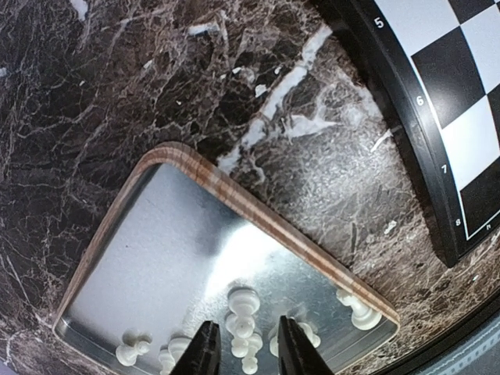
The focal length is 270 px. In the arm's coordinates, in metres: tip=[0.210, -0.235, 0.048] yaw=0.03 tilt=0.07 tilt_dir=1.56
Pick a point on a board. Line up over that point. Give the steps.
Board: pixel (433, 50)
Where the gripper would land: (248, 275)
Offset right in the picture ≈ 0.070 m
Offset up in the picture ≈ 0.103 m
Picture right, in the arm's axes = (cos(yaw), sin(yaw)) = (cos(0.03), sin(0.03)) = (1.000, 0.030)
Picture up, in the arm's axes = (-sin(yaw), cos(yaw)) = (-0.030, 1.000)
Move = offset right × picture right + offset up × picture up = 0.070 × (1.000, 0.030) + 0.103 × (-0.030, 1.000) = (0.067, 0.105) m
Target = tip + move = (0.210, -0.235) + (0.067, 0.105) = (0.277, -0.130) m
Length of the move = √(0.067² + 0.105²) = 0.125 m
Lined up before moving (within 0.02 m)? 0.125 ≥ 0.02, so no
